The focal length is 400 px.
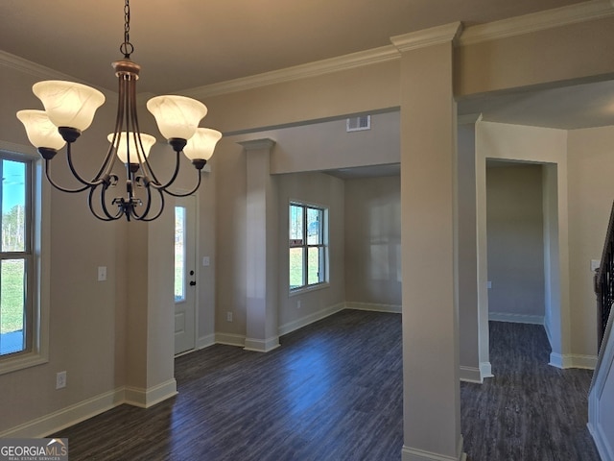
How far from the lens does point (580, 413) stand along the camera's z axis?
11.0ft

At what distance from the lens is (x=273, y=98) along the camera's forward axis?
9.98 feet

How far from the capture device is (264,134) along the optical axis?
210 inches

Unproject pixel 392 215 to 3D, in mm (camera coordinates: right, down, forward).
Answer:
(1697, -294, 7820)

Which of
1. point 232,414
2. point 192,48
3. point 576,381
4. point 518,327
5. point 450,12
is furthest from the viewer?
point 518,327

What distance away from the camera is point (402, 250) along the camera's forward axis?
2529mm

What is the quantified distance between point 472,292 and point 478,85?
2.39m

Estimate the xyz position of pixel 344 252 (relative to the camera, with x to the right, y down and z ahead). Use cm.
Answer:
(79, 45, 829)

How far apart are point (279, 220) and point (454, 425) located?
3.95 m

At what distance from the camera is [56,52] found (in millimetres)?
2654

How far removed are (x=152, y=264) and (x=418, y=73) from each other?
8.76 feet

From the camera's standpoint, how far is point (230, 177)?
5605 mm

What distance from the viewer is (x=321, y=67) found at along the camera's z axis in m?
2.82

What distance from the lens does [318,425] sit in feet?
10.3

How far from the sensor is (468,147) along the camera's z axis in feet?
13.5

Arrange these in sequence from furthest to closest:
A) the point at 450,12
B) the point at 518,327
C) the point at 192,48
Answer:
1. the point at 518,327
2. the point at 192,48
3. the point at 450,12

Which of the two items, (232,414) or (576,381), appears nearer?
(232,414)

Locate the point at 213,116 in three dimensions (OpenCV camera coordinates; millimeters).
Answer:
(-777, -944, 3285)

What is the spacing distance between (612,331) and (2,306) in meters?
4.14

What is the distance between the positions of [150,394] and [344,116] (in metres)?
2.88

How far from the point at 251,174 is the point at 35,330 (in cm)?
314

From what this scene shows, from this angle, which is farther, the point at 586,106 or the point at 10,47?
the point at 586,106

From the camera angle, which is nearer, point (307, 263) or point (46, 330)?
point (46, 330)
